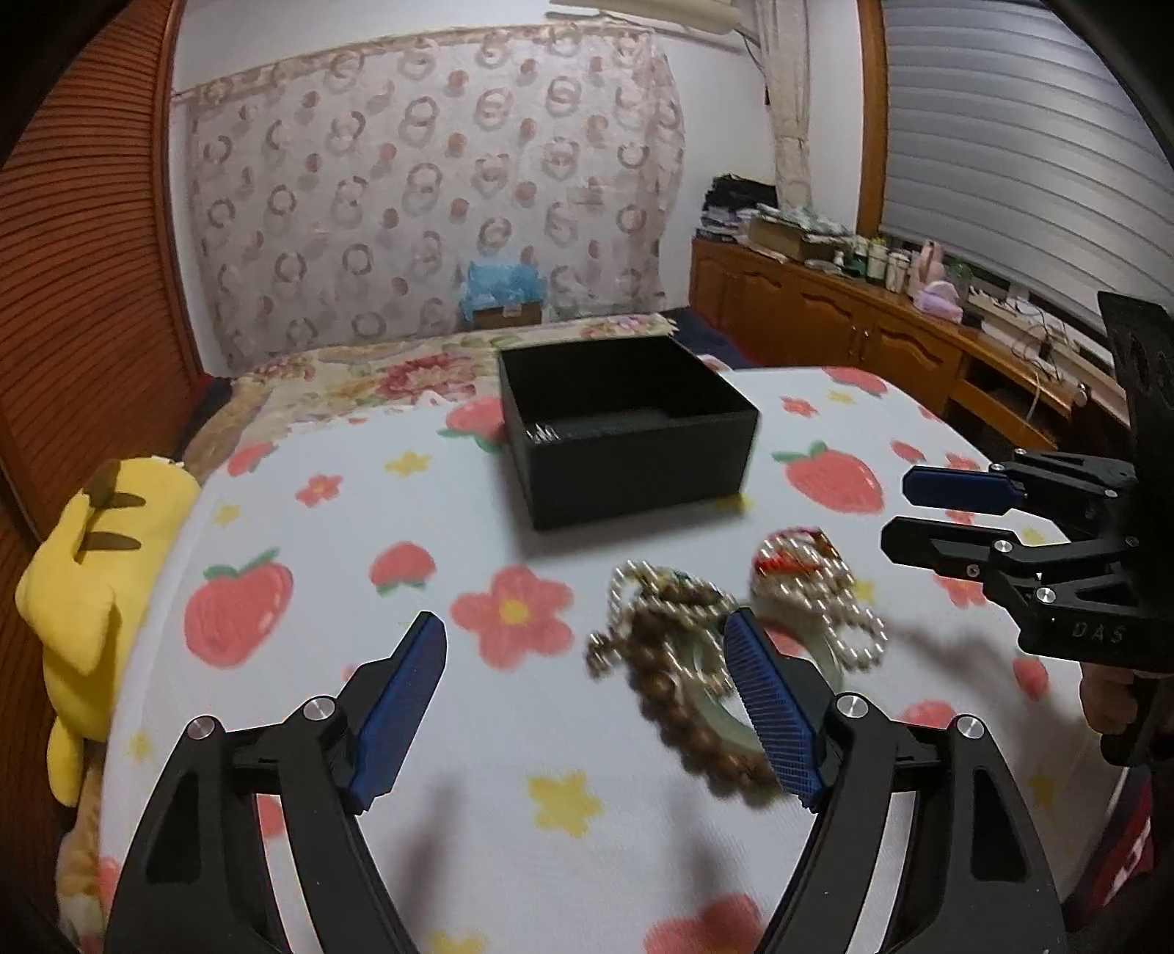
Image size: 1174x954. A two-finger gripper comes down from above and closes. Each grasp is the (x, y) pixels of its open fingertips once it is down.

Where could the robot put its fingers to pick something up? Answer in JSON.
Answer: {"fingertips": [[740, 613], [851, 566]]}

